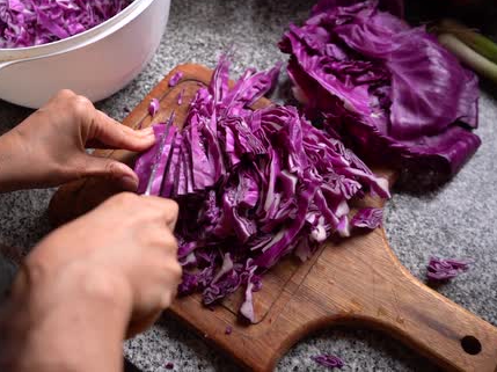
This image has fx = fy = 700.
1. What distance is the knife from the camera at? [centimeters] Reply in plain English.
Around 70.6 cm.
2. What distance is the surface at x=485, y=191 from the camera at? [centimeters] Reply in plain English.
Around 78.2 cm.
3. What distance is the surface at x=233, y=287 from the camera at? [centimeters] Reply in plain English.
Around 68.0 cm.
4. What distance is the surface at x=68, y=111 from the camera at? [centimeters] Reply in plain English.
Around 64.5 cm.
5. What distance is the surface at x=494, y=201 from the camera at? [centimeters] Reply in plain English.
Around 77.6 cm.
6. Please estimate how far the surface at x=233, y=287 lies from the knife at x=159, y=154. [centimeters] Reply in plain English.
15.2 cm
